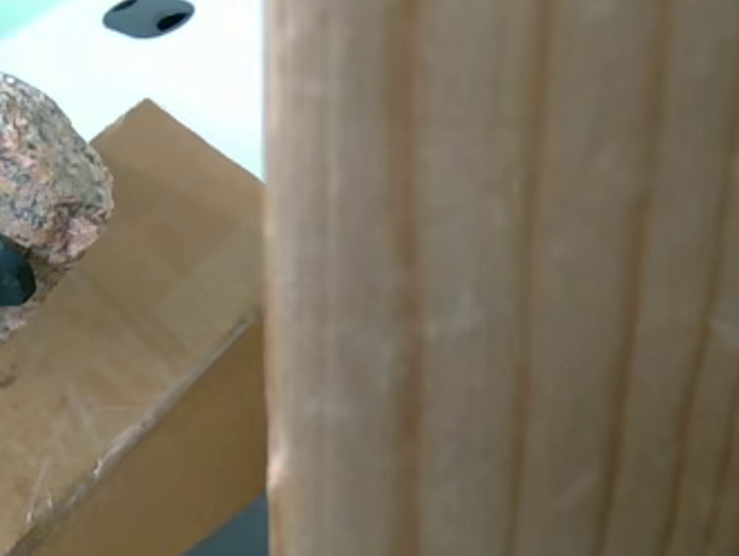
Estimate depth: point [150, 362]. 0.290 m
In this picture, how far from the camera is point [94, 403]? 0.280 m
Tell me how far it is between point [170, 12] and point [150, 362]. 0.544 m
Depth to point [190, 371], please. 0.296 m
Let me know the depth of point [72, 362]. 0.278 m
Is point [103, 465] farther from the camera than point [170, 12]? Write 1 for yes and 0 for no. 0
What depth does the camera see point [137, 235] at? 0.295 m
